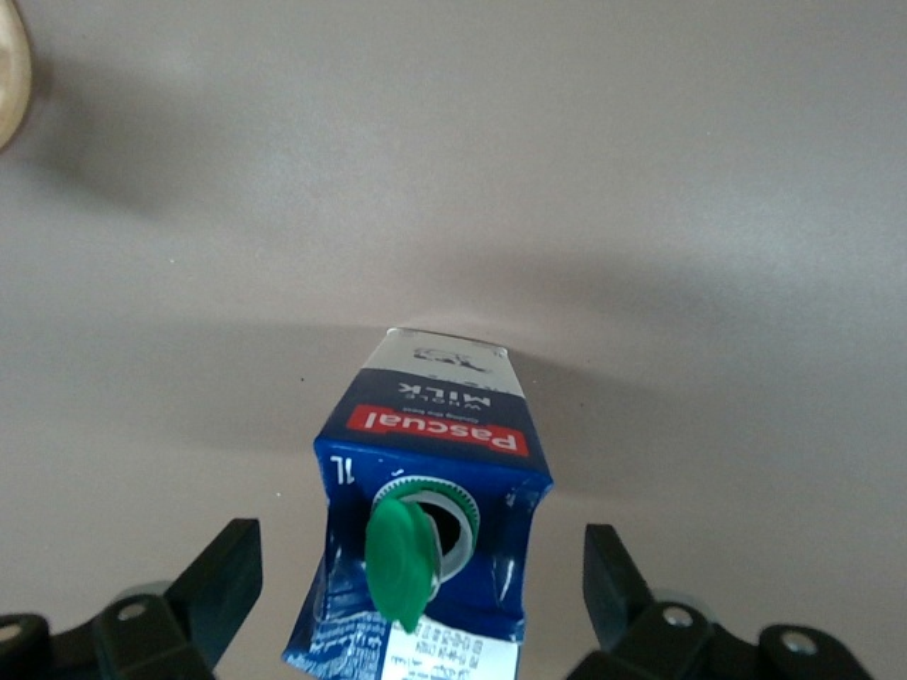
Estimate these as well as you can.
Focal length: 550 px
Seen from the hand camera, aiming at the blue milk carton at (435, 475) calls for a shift up.
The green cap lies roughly 0.03 metres from the fingertips.
